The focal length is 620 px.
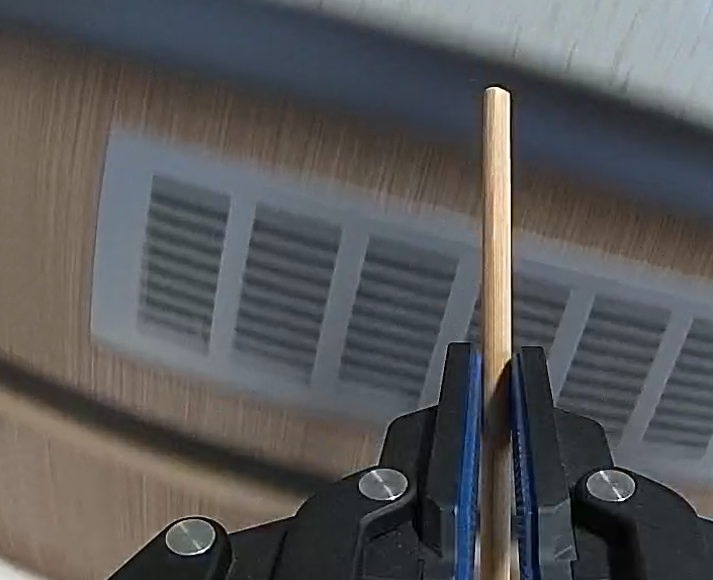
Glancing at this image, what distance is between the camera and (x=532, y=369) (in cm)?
11.0

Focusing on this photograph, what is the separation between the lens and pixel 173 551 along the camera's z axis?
78mm

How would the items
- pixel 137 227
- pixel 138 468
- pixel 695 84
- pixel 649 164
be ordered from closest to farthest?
pixel 695 84 < pixel 649 164 < pixel 137 227 < pixel 138 468

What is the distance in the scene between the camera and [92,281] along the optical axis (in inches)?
8.07

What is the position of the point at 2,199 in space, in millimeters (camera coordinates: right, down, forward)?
(-131, -27, 200)

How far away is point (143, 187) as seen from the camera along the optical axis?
0.624 ft

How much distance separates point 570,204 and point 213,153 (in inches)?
4.31

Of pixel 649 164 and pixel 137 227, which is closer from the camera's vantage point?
pixel 649 164

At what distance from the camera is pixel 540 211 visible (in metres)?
0.178

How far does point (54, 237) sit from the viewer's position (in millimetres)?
202

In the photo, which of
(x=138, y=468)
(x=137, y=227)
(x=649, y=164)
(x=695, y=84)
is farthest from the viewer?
(x=138, y=468)

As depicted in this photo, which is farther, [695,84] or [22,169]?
[22,169]

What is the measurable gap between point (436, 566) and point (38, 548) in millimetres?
271

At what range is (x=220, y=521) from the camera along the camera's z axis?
23.8 centimetres

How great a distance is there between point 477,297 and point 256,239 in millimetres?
70

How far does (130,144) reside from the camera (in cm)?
18.6

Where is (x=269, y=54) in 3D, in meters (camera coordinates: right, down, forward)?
(-0.028, -0.068, 0.173)

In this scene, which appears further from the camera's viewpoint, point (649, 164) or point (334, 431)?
point (334, 431)

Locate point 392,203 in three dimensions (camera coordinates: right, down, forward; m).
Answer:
(0.011, -0.025, 0.183)

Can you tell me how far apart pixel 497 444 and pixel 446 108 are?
10.0 centimetres

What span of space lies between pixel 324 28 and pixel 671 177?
0.376 feet

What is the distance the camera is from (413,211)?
18.3 centimetres

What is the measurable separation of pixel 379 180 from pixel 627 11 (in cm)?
8.5
